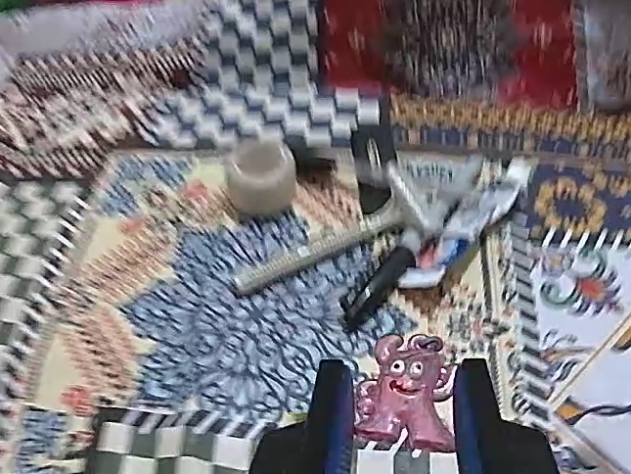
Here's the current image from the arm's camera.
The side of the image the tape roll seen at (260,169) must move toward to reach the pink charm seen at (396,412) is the right.
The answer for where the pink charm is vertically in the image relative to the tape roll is down.
